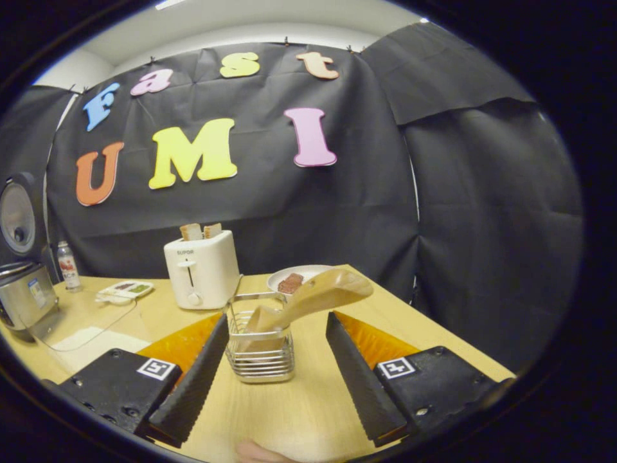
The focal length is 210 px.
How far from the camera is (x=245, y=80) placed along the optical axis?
700 millimetres

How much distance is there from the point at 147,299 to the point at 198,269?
239 millimetres

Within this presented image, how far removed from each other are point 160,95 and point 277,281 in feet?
3.572

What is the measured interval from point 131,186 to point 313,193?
73.3 cm

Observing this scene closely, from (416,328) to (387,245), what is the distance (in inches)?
22.63

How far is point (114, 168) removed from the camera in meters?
0.552

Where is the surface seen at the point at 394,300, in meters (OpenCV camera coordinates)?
(0.190, 0.164, 0.397)

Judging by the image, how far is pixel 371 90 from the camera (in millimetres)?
782

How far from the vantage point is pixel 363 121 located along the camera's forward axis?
2.558ft

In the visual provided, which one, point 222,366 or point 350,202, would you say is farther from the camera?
point 350,202

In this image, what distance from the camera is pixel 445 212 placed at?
0.705 m

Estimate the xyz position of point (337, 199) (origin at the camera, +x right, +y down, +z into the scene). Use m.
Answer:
(0.112, -0.137, 0.766)

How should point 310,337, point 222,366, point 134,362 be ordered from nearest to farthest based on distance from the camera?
point 134,362 < point 222,366 < point 310,337

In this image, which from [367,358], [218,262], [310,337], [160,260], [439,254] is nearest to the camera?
[367,358]

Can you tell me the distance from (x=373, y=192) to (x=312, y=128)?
1.228ft

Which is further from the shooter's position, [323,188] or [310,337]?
[323,188]

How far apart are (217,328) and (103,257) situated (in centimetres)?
89.1

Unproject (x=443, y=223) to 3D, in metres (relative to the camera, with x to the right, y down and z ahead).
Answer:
(0.557, -0.039, 0.719)

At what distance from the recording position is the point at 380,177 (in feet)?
2.611

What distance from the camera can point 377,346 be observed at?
0.098 m

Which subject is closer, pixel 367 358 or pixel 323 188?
pixel 367 358

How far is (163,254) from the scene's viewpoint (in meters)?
0.622

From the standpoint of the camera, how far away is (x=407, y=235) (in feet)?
2.739
